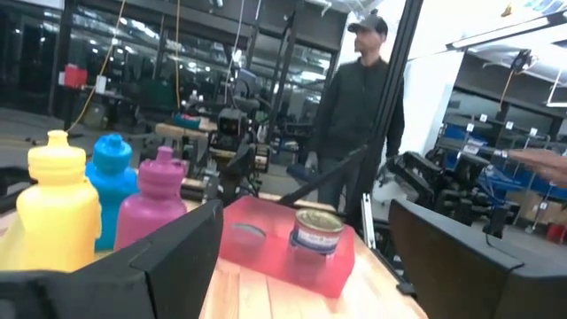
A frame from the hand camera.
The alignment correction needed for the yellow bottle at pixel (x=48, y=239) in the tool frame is 24.5 cm to the left and 11.2 cm down.
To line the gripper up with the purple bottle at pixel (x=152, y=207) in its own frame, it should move 15.4 cm to the left and 9.6 cm down.
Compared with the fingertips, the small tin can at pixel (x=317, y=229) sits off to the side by 4.1 cm to the right.
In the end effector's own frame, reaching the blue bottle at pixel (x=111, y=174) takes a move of 25.8 cm to the left, 9.8 cm down and 27.6 cm forward.
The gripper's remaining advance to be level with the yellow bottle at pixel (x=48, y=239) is 14.0 cm.
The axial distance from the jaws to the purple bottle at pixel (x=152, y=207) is 17.6 cm.
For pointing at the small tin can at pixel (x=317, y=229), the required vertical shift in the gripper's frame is down.
